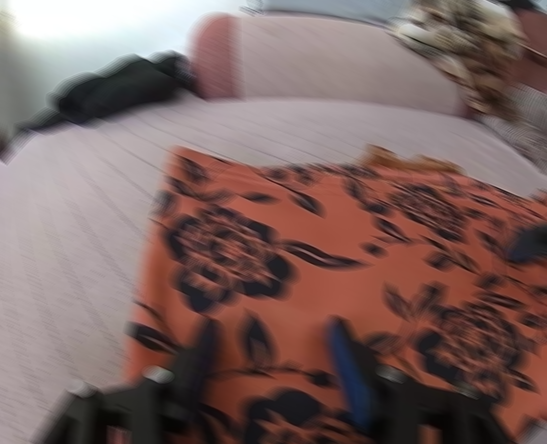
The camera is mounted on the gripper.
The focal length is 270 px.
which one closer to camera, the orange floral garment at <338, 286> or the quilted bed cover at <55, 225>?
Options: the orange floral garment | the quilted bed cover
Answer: the orange floral garment
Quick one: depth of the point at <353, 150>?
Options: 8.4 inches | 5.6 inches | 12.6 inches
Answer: 12.6 inches
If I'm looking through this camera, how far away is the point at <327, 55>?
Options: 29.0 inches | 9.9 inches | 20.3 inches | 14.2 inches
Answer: 20.3 inches
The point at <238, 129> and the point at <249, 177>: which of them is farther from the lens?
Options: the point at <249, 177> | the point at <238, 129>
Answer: the point at <238, 129>
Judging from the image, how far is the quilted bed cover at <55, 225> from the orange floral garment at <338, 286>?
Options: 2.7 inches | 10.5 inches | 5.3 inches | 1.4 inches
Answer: 10.5 inches
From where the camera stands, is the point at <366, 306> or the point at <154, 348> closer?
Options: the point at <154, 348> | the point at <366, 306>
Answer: the point at <154, 348>
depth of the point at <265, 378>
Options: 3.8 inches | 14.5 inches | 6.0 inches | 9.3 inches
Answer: 3.8 inches
